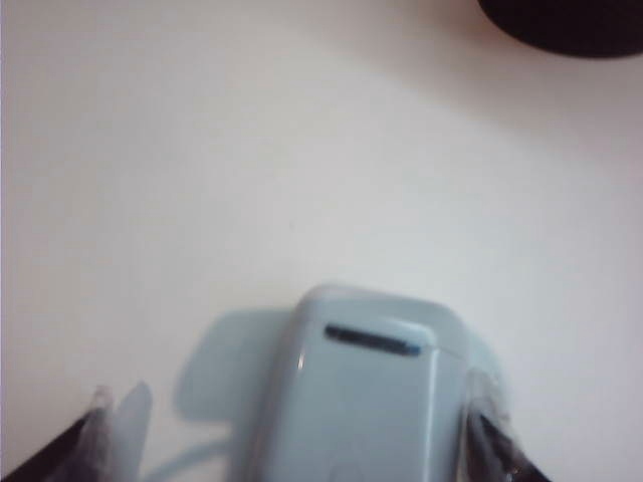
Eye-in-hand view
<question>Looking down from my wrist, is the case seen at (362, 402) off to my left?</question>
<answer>no</answer>
